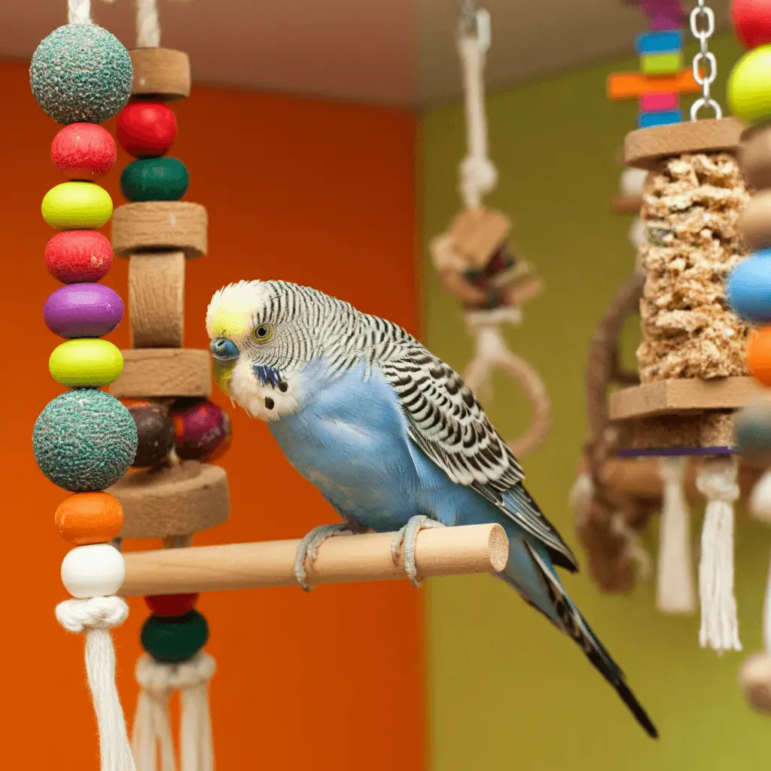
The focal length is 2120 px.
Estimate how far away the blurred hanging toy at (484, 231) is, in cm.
91.8
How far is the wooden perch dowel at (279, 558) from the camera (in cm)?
74.0
